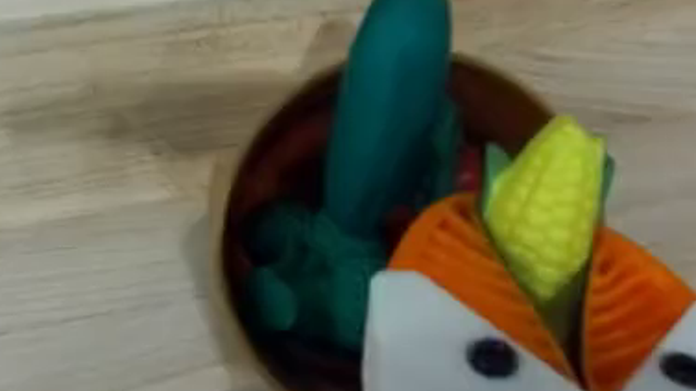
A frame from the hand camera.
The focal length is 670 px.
Question: How far does pixel <287, 196> lie from the point of view of this shot? Tell me briefly.
Answer: About 26.0 cm from the camera.

Question: How far does pixel <106, 170> lie from the point of view of this shot? Tell me briefly.
Answer: About 30.6 cm from the camera.

Question: How far does pixel <562, 107> lie from the point of view of this shot? Tell me briefly.
Answer: About 34.9 cm from the camera.

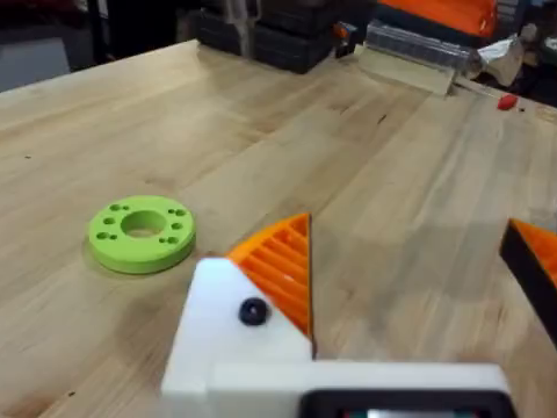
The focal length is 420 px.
Question: How far does pixel <82, 238> lie from the point of view of this shot? Tell me briefly.
Answer: About 38.9 cm from the camera.

Question: How far does pixel <293, 334> lie from the point of view of this shot? Tell me briefly.
Answer: About 12.7 cm from the camera.

Question: How far does pixel <122, 298> lie from the point of view of this shot? Tell me briefly.
Answer: About 34.1 cm from the camera.

